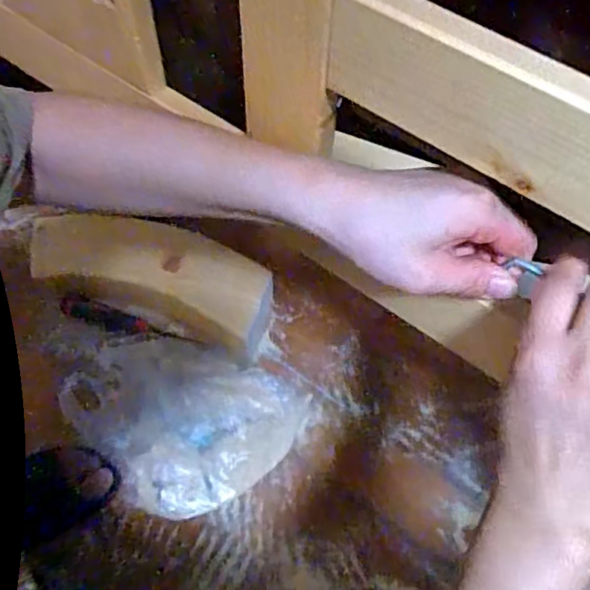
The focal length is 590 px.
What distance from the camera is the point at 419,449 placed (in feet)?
2.410

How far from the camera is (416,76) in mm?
270

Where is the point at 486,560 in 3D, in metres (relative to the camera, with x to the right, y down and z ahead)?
(0.092, 0.128, 0.285)

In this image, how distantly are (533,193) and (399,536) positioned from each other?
20.67 inches

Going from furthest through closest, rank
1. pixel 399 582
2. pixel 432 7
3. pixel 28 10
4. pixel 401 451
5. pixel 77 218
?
1. pixel 77 218
2. pixel 401 451
3. pixel 399 582
4. pixel 28 10
5. pixel 432 7

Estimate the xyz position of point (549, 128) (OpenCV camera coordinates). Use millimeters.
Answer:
(105, -69, 246)

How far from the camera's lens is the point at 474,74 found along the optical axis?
0.821 ft

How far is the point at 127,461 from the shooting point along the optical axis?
2.302 ft

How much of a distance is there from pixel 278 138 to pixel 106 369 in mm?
514

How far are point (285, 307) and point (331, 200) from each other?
51.6cm

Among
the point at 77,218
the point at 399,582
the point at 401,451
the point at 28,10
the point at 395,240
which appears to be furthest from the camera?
the point at 77,218

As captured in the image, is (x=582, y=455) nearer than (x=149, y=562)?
Yes

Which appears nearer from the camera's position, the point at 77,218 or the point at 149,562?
the point at 149,562

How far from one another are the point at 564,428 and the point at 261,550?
48.5 centimetres

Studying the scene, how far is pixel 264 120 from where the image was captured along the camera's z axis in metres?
0.344

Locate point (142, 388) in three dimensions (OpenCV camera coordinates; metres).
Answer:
(-0.189, 0.116, 0.736)

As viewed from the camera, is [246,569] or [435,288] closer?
[435,288]

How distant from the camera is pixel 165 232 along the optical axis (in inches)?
32.04

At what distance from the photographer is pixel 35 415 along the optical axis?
0.719 metres

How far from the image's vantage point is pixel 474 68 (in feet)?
0.815

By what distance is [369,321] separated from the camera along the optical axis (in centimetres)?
79.7

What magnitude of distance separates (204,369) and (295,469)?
17.3 centimetres

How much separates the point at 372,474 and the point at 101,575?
32.8 centimetres
